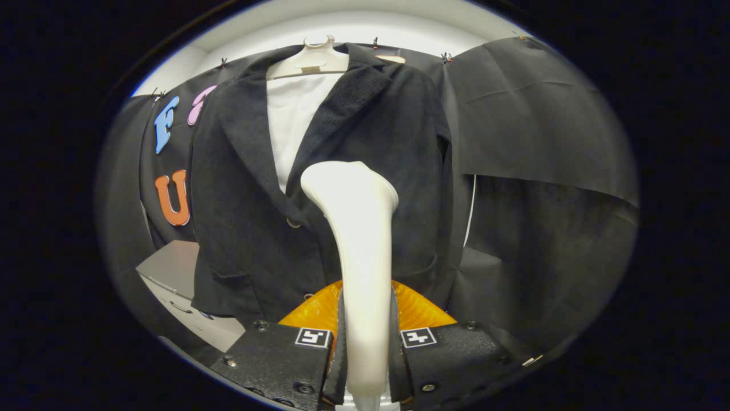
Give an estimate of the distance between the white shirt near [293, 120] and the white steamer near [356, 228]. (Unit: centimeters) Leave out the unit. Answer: 17.8
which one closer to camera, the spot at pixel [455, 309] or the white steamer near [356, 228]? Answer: white steamer near [356, 228]
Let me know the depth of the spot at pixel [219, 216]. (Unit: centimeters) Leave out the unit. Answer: 17.4
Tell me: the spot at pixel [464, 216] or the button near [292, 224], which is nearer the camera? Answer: button near [292, 224]
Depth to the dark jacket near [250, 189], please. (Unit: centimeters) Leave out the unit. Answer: 17.9
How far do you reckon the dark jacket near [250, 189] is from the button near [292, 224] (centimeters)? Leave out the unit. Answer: 7.0
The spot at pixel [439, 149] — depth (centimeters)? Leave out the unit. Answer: 22.7
